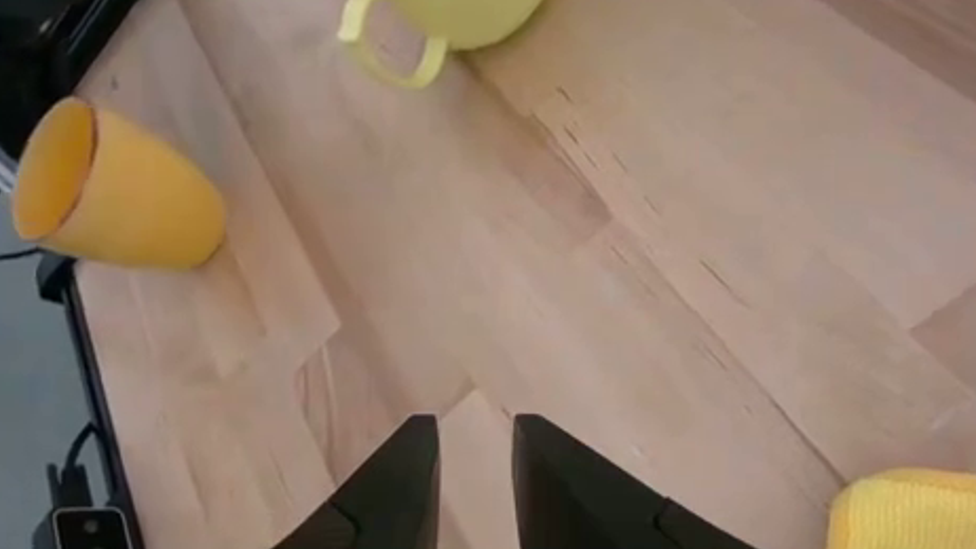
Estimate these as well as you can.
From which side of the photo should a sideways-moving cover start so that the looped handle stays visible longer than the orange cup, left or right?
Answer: left
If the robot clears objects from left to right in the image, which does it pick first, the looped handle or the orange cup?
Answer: the orange cup
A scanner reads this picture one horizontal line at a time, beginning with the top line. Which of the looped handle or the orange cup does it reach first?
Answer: the looped handle
